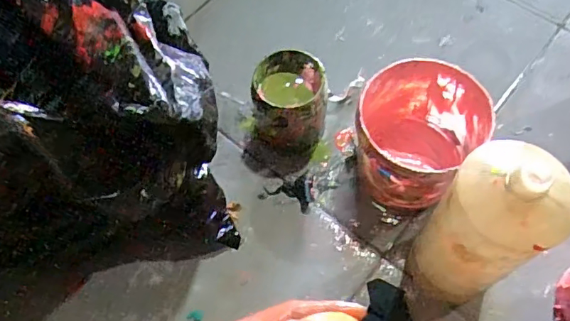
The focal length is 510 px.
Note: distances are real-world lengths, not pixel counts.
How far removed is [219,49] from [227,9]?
2.76 inches

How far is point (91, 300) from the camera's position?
53.2 cm

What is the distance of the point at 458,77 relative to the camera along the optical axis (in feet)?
1.664

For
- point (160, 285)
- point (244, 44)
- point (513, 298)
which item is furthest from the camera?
point (244, 44)

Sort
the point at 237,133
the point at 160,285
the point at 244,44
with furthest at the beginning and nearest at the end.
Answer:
the point at 244,44 → the point at 237,133 → the point at 160,285

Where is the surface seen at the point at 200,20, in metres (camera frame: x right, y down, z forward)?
(-0.116, -0.193, 0.695)

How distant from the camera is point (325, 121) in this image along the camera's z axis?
61.5cm

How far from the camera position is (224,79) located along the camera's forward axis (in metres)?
0.654

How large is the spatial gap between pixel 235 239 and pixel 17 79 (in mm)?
267

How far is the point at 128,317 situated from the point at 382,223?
29.0 cm

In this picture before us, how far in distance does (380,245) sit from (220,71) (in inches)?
11.75

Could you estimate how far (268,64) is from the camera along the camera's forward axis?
555 millimetres

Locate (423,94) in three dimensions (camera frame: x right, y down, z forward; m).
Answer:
(0.152, -0.072, 0.557)

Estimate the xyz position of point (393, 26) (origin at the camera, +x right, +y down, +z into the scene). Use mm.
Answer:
(143, -177, 668)

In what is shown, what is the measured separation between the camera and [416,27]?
660mm

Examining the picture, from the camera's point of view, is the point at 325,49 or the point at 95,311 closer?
the point at 95,311

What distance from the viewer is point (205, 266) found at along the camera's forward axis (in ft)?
1.805

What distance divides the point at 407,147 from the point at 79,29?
39.0 centimetres

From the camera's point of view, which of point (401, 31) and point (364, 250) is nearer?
point (364, 250)

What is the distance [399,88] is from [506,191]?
233 millimetres

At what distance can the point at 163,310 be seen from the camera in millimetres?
532

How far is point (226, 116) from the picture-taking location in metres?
0.626

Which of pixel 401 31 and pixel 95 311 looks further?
pixel 401 31
